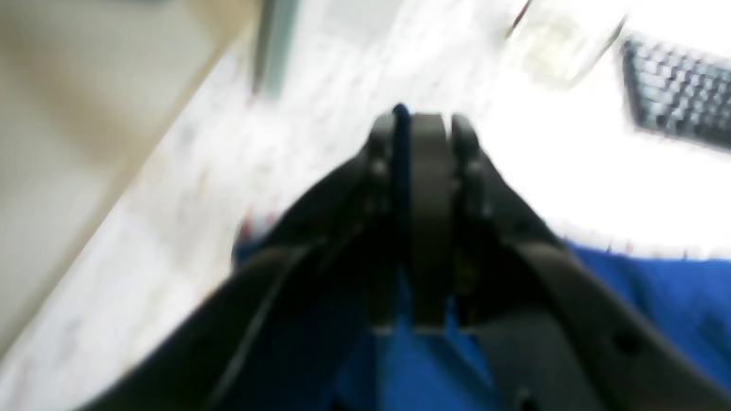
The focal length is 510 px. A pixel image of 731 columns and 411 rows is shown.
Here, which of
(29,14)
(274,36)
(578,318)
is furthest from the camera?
(29,14)

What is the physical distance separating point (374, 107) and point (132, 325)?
24.9 cm

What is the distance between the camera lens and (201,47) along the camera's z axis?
44.1 centimetres

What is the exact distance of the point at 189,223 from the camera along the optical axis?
1.202 feet

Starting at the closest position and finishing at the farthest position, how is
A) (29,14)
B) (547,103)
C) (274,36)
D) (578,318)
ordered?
(578,318), (274,36), (29,14), (547,103)

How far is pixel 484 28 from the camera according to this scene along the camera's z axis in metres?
0.53

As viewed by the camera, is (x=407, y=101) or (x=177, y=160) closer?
(x=177, y=160)

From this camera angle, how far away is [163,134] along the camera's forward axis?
0.40 metres

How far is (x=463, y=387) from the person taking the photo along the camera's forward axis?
33.3cm

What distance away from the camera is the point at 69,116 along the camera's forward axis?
0.39 metres

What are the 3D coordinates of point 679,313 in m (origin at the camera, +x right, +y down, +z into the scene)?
(0.271, 0.094, 0.420)

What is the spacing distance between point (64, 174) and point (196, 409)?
0.36 m

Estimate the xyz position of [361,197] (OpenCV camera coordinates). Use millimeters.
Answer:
(-1, -2, 95)

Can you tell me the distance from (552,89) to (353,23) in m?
0.21

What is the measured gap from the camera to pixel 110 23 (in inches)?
17.08

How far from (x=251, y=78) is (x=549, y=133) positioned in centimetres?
28.0

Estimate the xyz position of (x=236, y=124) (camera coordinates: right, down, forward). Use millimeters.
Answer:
(-100, -64, 409)

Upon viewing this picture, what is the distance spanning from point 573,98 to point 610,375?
20.09 inches

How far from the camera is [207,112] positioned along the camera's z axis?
408 mm

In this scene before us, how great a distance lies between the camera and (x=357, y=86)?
1.504ft

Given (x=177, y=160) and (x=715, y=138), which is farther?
(x=715, y=138)

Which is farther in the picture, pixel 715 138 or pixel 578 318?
pixel 715 138

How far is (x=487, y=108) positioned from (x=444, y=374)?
25.8 cm
